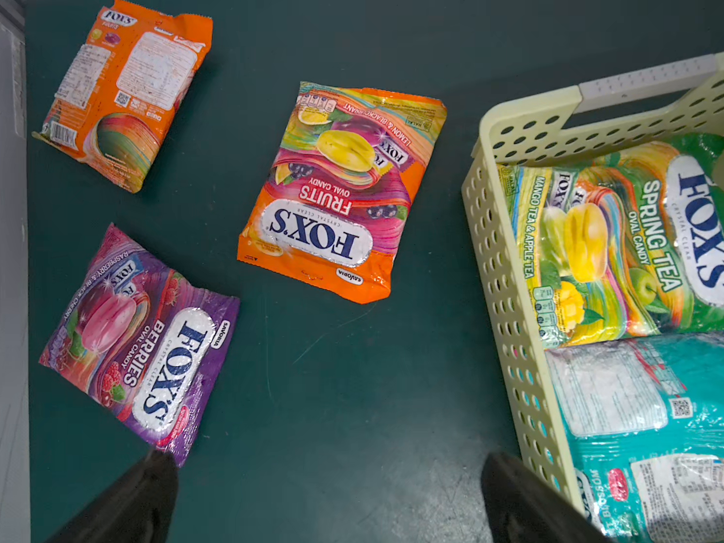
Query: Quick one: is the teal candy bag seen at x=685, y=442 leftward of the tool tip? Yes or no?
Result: no
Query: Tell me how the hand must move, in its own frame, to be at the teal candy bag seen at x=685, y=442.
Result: right 0.217m / down 0.083m / forward 0.076m
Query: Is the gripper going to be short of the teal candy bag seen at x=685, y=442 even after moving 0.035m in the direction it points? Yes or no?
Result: yes
